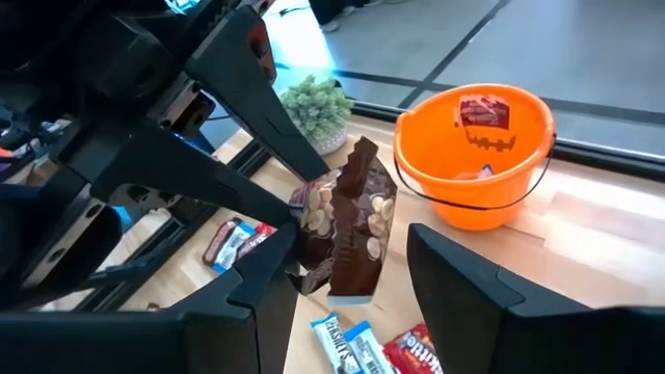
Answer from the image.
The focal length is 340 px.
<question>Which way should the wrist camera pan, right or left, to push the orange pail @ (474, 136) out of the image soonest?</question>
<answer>left</answer>
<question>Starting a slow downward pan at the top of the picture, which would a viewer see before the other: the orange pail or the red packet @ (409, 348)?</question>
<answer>the orange pail</answer>
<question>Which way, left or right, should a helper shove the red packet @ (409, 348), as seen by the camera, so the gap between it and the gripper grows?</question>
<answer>right</answer>
